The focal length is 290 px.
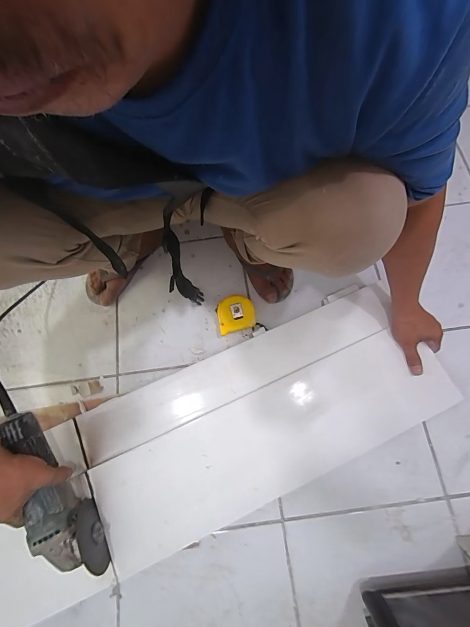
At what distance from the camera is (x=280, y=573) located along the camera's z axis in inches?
18.99

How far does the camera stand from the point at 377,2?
0.152 metres

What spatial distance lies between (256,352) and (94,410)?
0.328 metres

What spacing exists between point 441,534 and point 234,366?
453 mm

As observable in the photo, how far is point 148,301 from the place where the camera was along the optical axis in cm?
64.1

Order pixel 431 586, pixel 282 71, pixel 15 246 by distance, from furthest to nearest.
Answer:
pixel 431 586
pixel 15 246
pixel 282 71

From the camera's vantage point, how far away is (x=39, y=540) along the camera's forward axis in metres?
0.406

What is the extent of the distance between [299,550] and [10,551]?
18.85 inches

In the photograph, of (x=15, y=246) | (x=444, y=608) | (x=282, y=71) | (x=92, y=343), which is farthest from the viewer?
(x=92, y=343)

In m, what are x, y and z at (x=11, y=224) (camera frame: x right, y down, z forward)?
(-0.218, -0.087, 0.278)

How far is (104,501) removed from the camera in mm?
474

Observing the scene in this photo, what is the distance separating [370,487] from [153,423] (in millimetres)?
412

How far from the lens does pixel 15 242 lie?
0.960ft

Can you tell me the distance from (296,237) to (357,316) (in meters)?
0.355

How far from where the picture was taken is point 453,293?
0.633 meters

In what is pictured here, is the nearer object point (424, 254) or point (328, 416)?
point (424, 254)

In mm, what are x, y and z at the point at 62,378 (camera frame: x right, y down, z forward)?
(-360, 136, 597)

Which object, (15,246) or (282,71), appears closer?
(282,71)

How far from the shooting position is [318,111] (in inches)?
7.94

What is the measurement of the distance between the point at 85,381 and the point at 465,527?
745 mm

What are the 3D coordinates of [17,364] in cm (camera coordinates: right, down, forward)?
(-46.6, 10.8, 61.1)

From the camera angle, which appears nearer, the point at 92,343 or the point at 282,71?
the point at 282,71

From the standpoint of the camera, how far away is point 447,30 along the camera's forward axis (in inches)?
6.53
